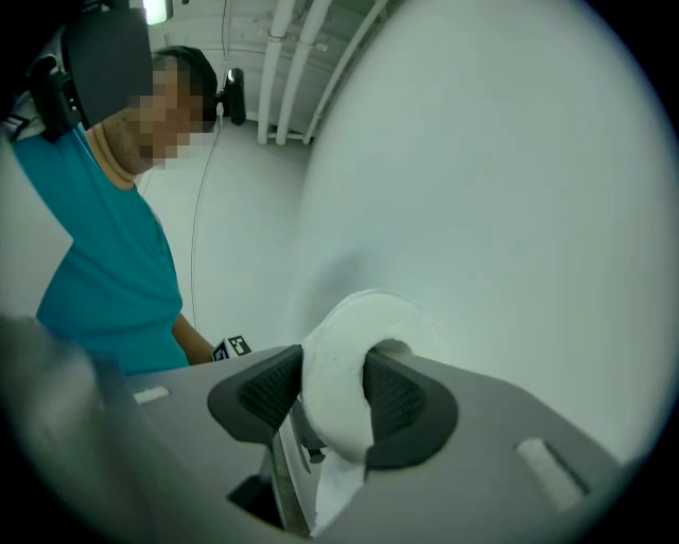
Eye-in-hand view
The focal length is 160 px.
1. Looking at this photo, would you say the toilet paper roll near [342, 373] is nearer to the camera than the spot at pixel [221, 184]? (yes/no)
yes
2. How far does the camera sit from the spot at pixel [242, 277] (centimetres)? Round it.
109
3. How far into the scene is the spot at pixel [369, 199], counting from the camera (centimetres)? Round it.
28
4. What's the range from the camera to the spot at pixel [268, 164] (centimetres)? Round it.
123
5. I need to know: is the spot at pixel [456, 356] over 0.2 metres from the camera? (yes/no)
no
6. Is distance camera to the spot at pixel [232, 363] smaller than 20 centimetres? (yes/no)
yes
